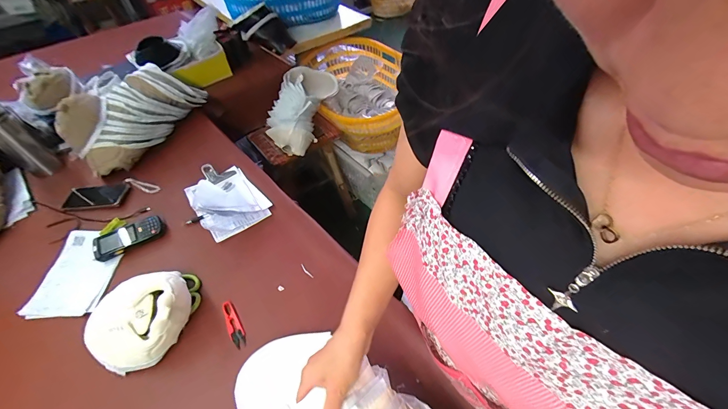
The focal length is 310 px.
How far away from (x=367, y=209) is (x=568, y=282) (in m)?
1.50

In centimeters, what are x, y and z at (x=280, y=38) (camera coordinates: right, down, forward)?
(-32.9, -65.1, 121.2)

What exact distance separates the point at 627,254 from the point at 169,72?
4.251 ft

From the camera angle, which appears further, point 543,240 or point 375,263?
point 375,263

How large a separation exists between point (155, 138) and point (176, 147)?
6.8 centimetres

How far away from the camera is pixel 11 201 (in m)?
0.82

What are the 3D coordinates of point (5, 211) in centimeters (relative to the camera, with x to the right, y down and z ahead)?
(-92.8, 1.9, 80.0)

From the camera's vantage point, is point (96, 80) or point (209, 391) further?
point (96, 80)

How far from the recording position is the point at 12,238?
77.2 centimetres

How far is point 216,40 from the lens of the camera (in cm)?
114.6

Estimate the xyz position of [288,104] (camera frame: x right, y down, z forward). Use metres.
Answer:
(-0.283, -0.375, 1.160)

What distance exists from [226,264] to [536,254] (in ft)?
2.21

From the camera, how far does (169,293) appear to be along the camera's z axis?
0.57 metres

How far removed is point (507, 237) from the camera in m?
0.22

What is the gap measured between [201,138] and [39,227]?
0.47 meters

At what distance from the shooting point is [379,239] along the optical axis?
0.44m

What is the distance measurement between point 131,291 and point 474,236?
26.51 inches

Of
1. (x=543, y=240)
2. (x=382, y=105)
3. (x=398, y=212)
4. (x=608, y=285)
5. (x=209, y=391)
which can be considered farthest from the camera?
(x=382, y=105)

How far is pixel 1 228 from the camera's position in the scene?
77.9 centimetres

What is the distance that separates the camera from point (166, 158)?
0.96 metres

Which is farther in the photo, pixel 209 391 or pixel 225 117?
pixel 225 117

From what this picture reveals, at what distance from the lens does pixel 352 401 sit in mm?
414

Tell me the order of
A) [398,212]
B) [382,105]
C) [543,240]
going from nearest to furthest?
[543,240] → [398,212] → [382,105]
